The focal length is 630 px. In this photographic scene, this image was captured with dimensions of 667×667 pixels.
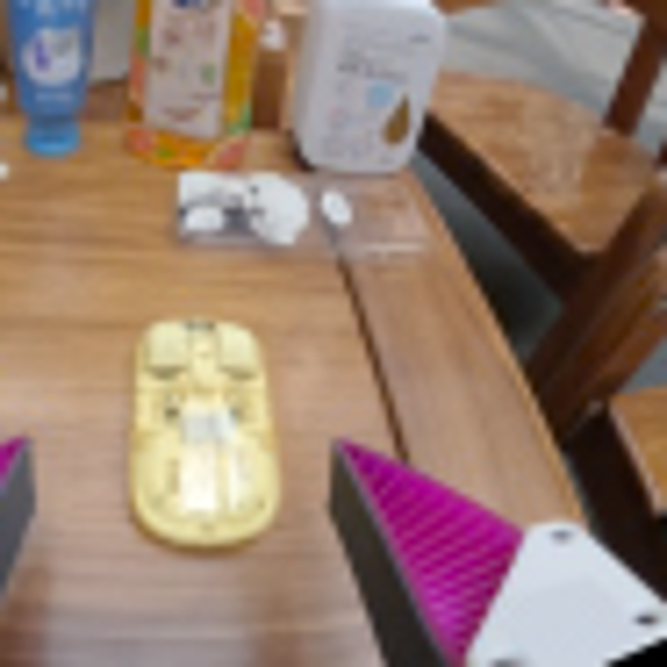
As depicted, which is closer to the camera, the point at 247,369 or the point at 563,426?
the point at 247,369

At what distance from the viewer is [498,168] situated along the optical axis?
2.839 ft

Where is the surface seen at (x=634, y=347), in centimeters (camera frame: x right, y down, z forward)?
(29.4, 2.6, 55.4)

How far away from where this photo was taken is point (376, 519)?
5.06 inches

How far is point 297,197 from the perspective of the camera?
0.371 meters

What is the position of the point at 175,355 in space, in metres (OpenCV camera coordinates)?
(-0.066, 0.010, 0.262)

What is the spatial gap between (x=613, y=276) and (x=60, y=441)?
2.116ft

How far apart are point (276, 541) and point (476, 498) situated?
9.0 centimetres

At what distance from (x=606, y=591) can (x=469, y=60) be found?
262.6 centimetres

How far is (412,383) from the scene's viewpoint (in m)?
0.303

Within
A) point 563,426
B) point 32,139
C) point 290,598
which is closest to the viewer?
point 290,598

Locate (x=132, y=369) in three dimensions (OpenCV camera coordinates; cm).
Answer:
(-8.8, 1.7, 27.0)

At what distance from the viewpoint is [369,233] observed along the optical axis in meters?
0.375

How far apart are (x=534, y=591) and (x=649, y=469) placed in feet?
1.639

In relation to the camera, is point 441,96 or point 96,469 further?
point 441,96

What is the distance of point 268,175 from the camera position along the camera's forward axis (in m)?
0.381

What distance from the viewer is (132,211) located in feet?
1.138

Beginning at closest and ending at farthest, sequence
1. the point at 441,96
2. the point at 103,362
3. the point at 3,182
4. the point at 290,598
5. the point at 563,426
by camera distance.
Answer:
the point at 290,598, the point at 103,362, the point at 3,182, the point at 563,426, the point at 441,96

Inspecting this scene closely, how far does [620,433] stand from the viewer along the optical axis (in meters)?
0.548

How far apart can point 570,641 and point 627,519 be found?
514 mm

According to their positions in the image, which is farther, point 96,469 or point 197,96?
point 197,96

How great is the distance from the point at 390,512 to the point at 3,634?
0.139 metres

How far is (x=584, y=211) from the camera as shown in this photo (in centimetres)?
83.1
